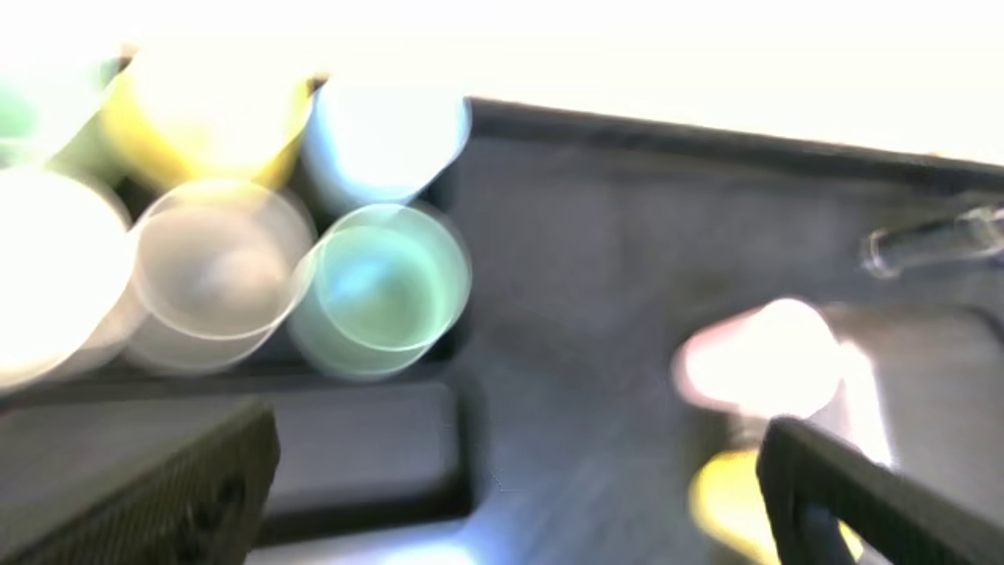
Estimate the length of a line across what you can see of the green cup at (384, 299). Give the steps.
Actual span ≈ 7.3 cm
Edge pixels: (323, 239), (430, 345)
Span in pixels = √((430 - 323)² + (345 - 239)²) = 151 px
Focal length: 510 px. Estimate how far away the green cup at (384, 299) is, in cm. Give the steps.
Depth = focal length · actual span / span in pixels = 510 · 7.3 / 151 = 24.7 cm
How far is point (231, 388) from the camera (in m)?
0.30
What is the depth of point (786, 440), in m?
0.09
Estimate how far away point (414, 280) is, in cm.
26.5
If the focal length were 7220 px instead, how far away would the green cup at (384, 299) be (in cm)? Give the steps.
Depth = focal length · actual span / span in pixels = 7220 · 7.3 / 151 = 349.0 cm
